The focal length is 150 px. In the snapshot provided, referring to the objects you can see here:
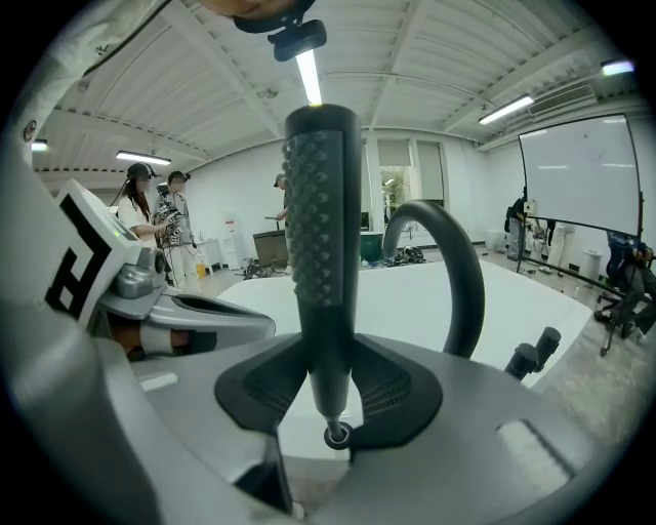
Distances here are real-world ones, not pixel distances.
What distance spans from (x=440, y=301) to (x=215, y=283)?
327.9 centimetres

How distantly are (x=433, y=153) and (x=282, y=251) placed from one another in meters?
3.874

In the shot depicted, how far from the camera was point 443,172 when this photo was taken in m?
2.778

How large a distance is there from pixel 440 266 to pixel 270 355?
3.051 ft

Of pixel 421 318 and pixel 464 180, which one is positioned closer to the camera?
pixel 421 318

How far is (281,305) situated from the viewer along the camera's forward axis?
0.698 m

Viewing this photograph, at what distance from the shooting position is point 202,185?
288.8cm

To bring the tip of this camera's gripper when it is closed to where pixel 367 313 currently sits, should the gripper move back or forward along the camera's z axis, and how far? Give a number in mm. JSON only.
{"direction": "forward", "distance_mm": 497}

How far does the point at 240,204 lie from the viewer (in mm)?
3009

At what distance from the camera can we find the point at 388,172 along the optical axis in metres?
2.959

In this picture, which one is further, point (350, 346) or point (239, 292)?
point (239, 292)

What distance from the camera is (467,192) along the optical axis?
2.737 meters

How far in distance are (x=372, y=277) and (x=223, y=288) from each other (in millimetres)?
2542

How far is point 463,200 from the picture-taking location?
2.799 metres

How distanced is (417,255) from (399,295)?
2.035 metres

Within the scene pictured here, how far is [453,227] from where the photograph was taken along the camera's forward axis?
0.330 feet

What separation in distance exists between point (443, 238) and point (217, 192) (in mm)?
4201

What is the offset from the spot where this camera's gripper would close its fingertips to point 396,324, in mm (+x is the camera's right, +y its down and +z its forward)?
(247, 185, 422)

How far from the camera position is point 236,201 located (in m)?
2.994

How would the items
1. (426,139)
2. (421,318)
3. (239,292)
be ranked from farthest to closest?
(426,139) → (239,292) → (421,318)

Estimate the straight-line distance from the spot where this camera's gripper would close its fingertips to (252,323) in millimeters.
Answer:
68

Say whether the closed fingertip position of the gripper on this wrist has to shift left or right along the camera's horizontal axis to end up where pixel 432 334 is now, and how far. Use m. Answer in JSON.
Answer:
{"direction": "right", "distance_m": 0.352}

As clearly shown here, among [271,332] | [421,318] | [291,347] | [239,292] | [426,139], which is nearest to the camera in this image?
[291,347]

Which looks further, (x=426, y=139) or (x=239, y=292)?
(x=426, y=139)

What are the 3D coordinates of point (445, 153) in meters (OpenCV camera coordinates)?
(2.522, -2.372, 2.574)

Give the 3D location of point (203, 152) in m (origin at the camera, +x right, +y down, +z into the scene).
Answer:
(-2.788, -2.358, 2.401)

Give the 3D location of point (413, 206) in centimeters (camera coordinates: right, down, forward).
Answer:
(7.9, -5.2, 13.6)
